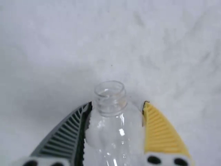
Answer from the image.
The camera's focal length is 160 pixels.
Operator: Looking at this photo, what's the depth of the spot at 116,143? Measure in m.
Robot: around 0.127 meters
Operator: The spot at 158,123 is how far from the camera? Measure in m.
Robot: around 0.125 meters
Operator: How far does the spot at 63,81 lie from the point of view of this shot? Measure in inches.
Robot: around 5.1 inches
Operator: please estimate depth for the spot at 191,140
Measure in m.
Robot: around 0.146 meters
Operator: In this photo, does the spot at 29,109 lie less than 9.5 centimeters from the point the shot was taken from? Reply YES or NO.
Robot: NO
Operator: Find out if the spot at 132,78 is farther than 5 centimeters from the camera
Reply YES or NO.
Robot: YES
